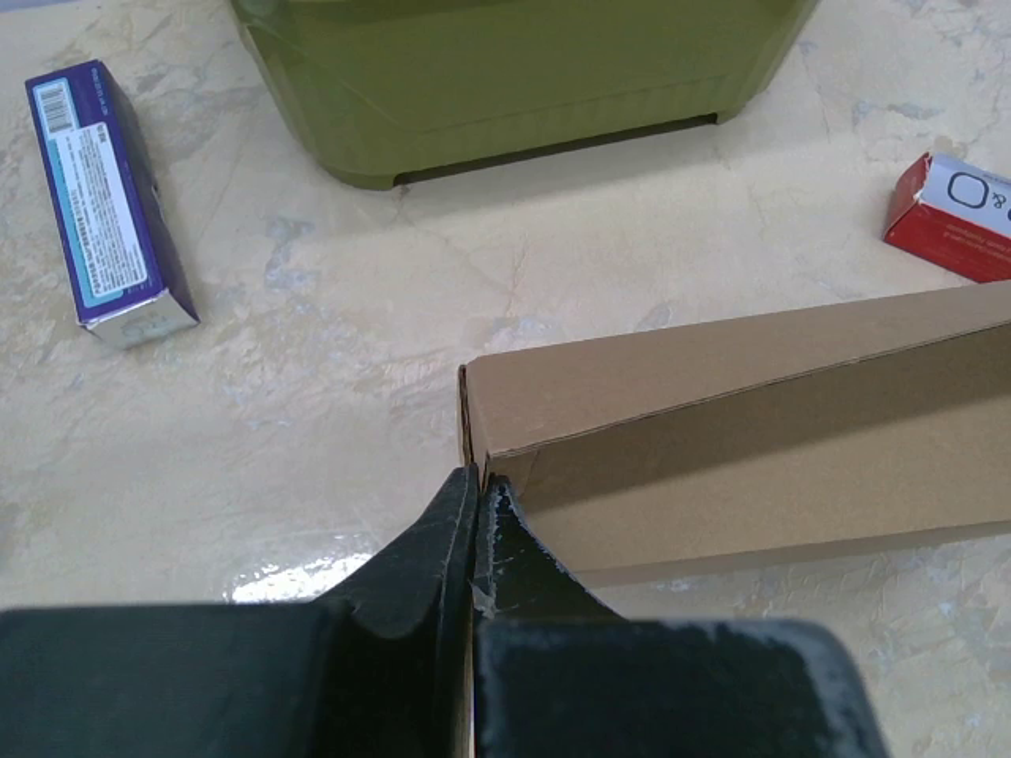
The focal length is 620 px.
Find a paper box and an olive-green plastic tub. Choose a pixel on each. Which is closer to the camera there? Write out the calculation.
Paper box: pixel (815, 433), depth ~ 17.7 cm
Olive-green plastic tub: pixel (390, 87), depth ~ 31.9 cm
Comparison: 17.7 < 31.9
Closer to the camera: paper box
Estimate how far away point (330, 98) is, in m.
0.324
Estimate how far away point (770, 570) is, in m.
0.335
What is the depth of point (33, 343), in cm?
36.5
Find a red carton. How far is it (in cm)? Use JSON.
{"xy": [950, 213], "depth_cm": 37.4}
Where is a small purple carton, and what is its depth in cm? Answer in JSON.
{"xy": [131, 296], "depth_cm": 33.5}
